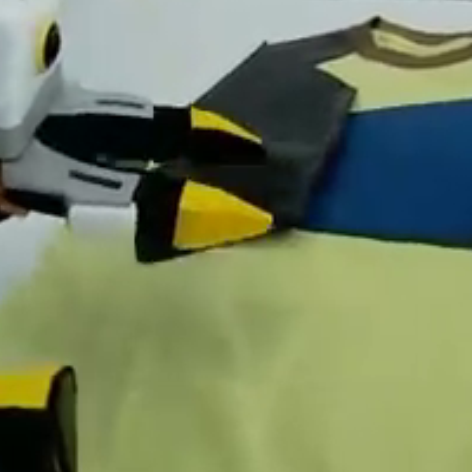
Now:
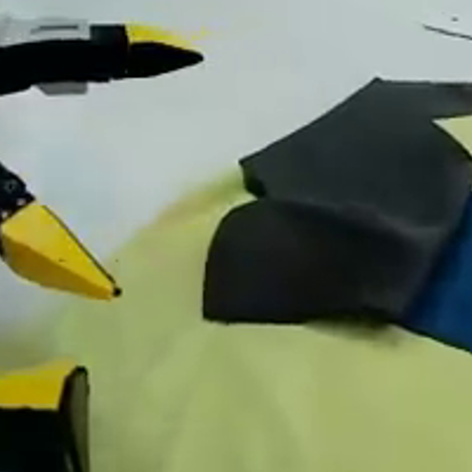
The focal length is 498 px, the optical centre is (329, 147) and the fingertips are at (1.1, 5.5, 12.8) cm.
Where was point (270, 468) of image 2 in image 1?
[211, 370]
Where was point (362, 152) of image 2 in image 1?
[251, 102]
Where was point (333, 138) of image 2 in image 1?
[227, 97]
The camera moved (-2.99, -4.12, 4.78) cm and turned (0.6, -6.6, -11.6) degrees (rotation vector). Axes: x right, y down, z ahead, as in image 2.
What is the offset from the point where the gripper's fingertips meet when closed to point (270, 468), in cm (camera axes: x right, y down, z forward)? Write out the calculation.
In image 1: (211, 370)
Lens distortion: too large to triangulate
Estimated depth ≈ 19.1 cm
Right of the camera ≈ -2.7 cm
Down from the camera ≈ 14.6 cm
From the fingertips = (right, down, depth) − fingertips = (-2.7, 14.6, 19.1) − (1.1, 5.5, 12.8) = (-3.8, 9.1, 6.3) cm
Between the fingers? no
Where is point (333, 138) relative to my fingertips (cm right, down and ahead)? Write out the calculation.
In image 1: (227, 97)
Lens distortion: small
With the camera's turn undone = (227, 97) rotated by (-0.6, 6.6, 11.6) degrees = (297, 90)
Parallax in y = 90 − 138 = -48 px
Pixels from centre = 90 − 147 = -57 px
Depth = (focal length × move down − pixels from centre × move ahead) / parallax = (498 × (-4.12) − (-57) × 4.78) / (-48) = (-2051.76 − (-272.46)) / (-48) = -1779.3 / (-48) = 37.1 cm
Right of the camera = (x − centre x) × depth / focal length = (333 − 329) × 37.1 / 498 = 0.3 cm
Down from the camera = (y − centre y) × depth / focal length = (138 − 147) × 37.1 / 498 = -0.7 cm
From the fingertips = (right, down, depth) − fingertips = (0.3, -0.7, 37.1) − (1.1, 5.5, 12.8) = (-0.8, -6.2, 24.3) cm
Between the fingers? no
